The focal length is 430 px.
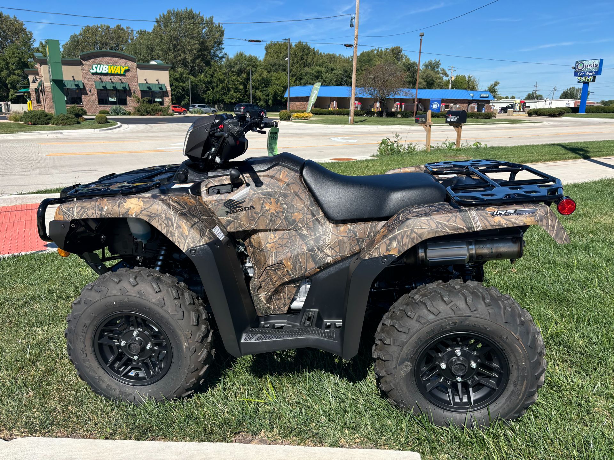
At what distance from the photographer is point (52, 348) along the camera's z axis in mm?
3277

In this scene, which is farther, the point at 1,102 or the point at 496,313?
the point at 1,102

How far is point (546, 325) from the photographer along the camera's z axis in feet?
11.1

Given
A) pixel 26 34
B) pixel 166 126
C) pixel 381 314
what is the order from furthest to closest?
pixel 26 34 → pixel 166 126 → pixel 381 314

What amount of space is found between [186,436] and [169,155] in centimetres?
1272

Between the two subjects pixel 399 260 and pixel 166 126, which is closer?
pixel 399 260

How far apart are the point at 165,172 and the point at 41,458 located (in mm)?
1796

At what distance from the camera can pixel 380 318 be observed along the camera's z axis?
9.77 ft

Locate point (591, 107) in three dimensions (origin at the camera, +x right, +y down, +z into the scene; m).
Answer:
(35.68, -15.33, 54.41)

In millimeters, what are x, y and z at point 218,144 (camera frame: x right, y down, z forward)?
(-498, -485, 2453)

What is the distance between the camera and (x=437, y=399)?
2424 millimetres

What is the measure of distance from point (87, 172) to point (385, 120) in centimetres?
3403

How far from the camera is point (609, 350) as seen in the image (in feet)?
9.77

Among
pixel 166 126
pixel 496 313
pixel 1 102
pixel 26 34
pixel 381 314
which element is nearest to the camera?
pixel 496 313

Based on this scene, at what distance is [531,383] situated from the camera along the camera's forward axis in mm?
2285

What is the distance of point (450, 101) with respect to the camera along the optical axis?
64688 mm

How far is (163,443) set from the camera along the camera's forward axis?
2.29 m

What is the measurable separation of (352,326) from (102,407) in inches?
62.9

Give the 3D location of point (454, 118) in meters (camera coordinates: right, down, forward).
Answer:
(3.74, -2.84, 11.00)

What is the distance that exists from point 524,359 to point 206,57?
83.5 metres

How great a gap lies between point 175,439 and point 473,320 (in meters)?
1.74

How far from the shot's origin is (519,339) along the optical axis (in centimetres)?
224

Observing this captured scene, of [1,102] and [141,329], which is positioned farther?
[1,102]
